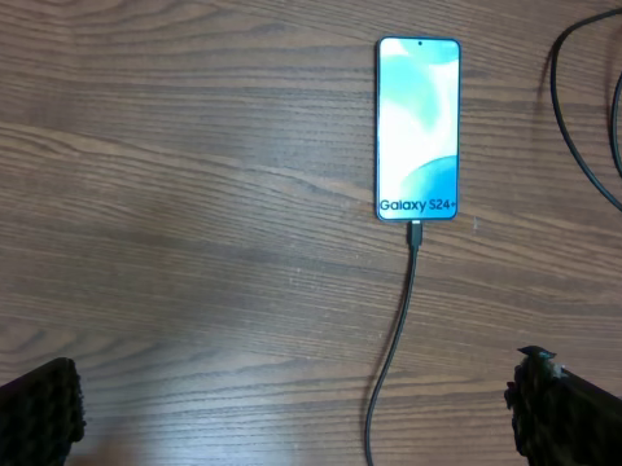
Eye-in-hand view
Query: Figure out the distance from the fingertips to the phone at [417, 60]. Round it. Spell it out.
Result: thirty-four centimetres
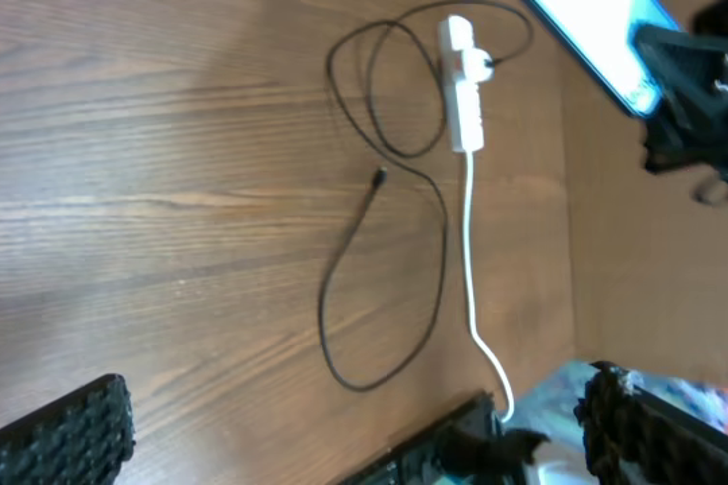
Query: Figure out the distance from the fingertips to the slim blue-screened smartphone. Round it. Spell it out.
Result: twenty-nine centimetres
